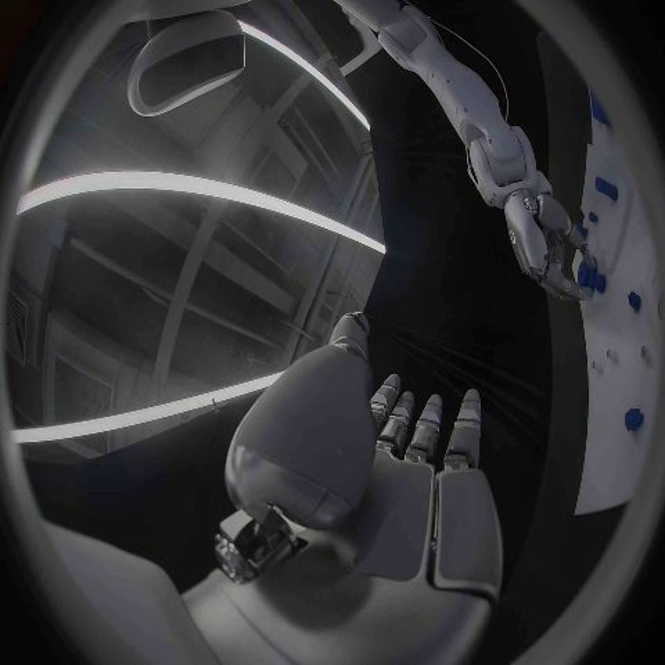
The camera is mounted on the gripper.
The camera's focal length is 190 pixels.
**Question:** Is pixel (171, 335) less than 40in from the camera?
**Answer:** nope

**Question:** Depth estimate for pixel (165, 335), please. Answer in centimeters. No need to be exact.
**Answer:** about 141cm

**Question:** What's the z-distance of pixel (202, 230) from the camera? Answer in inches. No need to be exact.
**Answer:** about 58in

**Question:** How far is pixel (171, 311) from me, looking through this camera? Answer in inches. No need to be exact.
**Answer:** about 55in

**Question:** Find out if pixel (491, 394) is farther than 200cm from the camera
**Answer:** nope

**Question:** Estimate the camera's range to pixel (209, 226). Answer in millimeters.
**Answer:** about 1505mm

